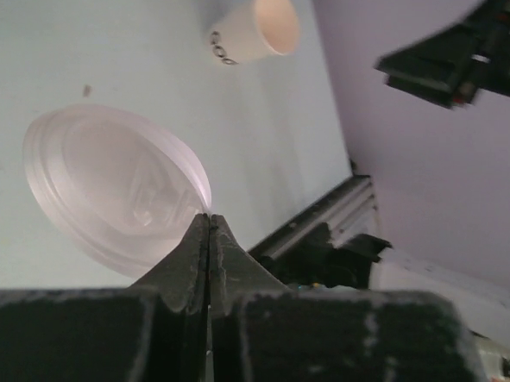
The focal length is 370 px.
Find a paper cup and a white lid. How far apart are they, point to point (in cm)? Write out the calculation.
Paper cup: pixel (255, 33), depth: about 46.0 cm
White lid: pixel (118, 181), depth: about 18.1 cm
Offset in the image plane: about 20.6 cm
Depth offset = 46.0 - 18.1 = 27.9 cm
Straight-line distance = sqrt(offset in the image plane^2 + depth offset^2) = sqrt(20.6^2 + 27.9^2) = 34.7 cm
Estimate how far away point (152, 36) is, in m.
0.481
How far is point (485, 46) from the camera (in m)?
0.364
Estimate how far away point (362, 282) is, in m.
0.543
